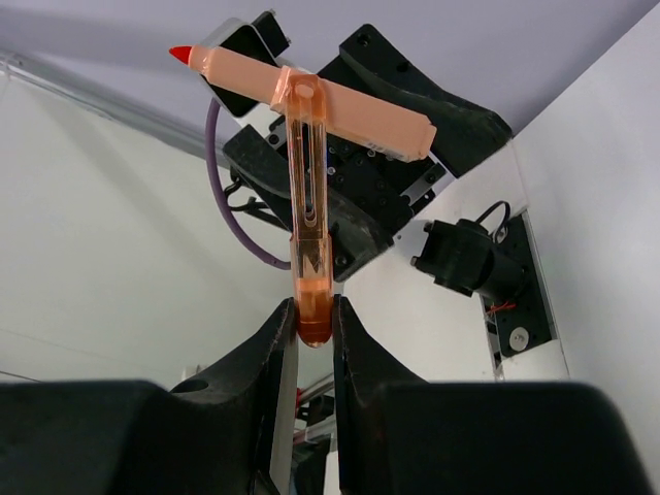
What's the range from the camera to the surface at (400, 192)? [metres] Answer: 0.246 metres
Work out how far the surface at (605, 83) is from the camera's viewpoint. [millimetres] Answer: 524 millimetres
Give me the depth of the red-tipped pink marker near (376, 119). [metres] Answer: 0.114 metres
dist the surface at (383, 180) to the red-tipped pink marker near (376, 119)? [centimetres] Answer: 12.0 centimetres
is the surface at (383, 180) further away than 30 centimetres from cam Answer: no
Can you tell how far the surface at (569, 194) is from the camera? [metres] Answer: 0.517 metres
